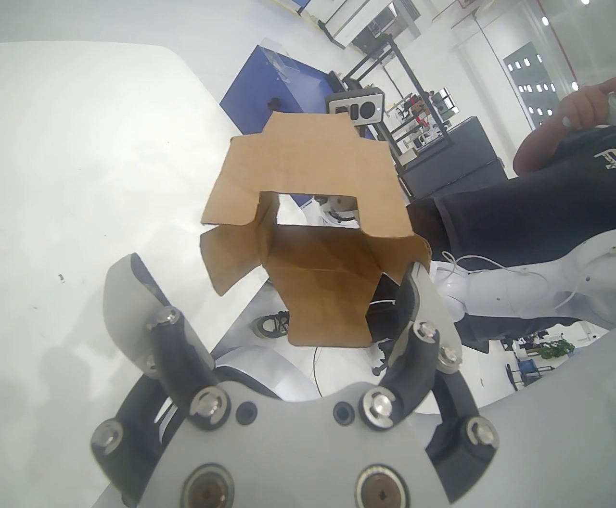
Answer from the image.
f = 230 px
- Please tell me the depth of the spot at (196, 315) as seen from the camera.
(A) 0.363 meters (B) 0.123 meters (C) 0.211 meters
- A
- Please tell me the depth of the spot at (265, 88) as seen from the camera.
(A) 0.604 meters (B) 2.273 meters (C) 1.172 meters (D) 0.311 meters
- A
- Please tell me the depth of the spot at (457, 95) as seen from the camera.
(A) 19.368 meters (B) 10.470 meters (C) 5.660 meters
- C
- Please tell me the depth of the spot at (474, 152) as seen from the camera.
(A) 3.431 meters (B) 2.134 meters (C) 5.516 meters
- A
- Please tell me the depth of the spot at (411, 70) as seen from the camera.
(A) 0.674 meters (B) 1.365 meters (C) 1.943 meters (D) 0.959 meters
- B
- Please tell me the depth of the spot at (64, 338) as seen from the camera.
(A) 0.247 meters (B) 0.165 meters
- A
